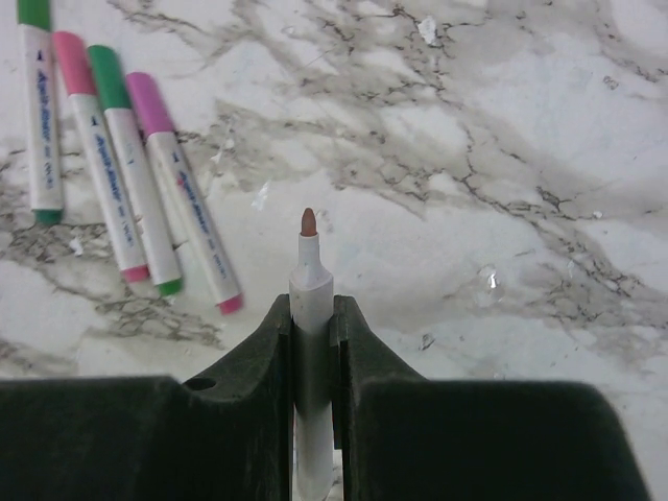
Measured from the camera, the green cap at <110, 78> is 19 cm away.
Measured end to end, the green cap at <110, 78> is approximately 3 cm.
